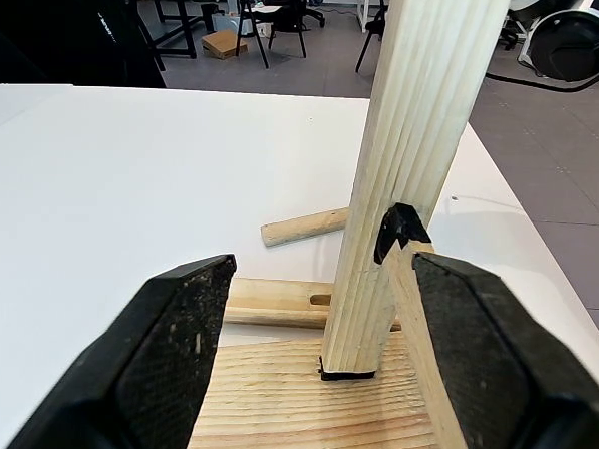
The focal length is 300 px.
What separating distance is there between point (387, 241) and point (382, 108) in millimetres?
56

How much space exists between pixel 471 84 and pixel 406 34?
0.093ft

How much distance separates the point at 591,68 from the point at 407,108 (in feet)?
0.781

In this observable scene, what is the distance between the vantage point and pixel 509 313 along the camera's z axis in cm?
5.7

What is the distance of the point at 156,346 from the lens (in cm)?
5.8

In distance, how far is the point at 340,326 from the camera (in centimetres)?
17.4

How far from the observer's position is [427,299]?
8.4cm

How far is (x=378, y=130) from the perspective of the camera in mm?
123

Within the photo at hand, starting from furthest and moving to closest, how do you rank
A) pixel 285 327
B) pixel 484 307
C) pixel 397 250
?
pixel 285 327 > pixel 397 250 > pixel 484 307

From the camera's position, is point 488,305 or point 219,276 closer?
point 488,305

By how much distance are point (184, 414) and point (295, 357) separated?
15.6 centimetres

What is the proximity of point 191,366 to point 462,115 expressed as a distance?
4.83 inches

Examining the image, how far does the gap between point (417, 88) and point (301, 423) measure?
0.188 meters

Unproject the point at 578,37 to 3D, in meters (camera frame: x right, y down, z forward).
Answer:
(0.215, -0.144, 0.228)

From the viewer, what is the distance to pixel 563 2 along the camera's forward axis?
232 millimetres

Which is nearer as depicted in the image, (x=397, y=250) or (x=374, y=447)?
(x=397, y=250)

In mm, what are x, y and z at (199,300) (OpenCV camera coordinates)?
(-25, 19, 76)

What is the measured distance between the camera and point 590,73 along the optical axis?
235 mm

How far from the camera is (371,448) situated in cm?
16.9

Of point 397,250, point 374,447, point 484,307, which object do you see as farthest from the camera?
point 374,447

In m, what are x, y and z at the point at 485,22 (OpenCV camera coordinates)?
(0.059, -0.064, 0.097)

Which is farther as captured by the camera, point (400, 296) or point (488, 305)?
point (400, 296)

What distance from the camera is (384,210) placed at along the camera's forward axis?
0.140m
